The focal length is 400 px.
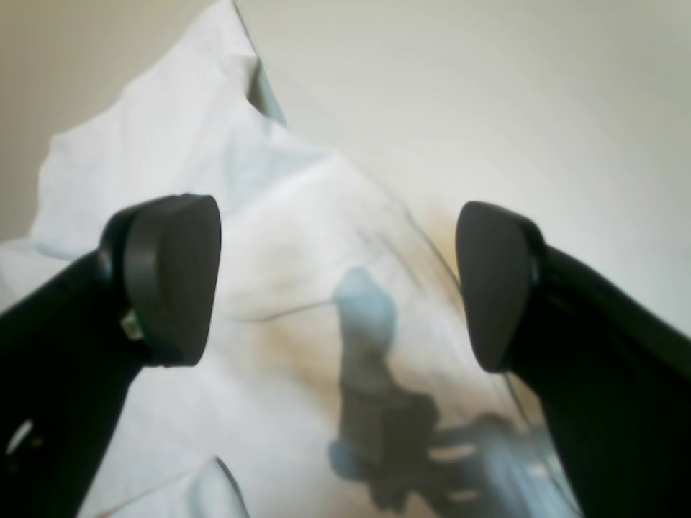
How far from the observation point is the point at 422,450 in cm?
18.4

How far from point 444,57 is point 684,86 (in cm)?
10.1

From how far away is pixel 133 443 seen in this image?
249 millimetres

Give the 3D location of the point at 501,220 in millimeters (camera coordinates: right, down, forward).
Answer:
(33, -8, 84)

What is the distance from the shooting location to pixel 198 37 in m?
0.26

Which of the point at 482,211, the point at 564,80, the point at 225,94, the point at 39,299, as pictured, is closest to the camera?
the point at 39,299

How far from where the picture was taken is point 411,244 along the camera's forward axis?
0.20 metres

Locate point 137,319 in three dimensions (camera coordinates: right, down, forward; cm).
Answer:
(-3.9, 1.2, 7.3)

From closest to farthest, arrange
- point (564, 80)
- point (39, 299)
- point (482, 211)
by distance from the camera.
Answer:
point (39, 299) < point (482, 211) < point (564, 80)

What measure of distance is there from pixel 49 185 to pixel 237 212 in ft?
0.61

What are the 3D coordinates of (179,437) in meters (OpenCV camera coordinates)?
(-0.101, 0.108, 0.235)

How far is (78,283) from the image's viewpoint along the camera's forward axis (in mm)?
66

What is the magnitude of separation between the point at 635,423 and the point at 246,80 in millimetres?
252

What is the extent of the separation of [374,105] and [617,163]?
0.381ft

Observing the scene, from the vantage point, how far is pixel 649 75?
16.8 cm

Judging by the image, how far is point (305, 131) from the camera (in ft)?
0.74

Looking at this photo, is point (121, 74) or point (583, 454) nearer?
point (583, 454)

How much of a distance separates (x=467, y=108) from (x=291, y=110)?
0.324ft

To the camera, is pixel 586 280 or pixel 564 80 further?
pixel 564 80

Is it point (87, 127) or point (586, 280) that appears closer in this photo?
point (586, 280)

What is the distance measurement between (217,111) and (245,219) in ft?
0.25

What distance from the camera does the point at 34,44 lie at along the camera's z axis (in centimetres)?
33.4

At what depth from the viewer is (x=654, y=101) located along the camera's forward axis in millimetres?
166
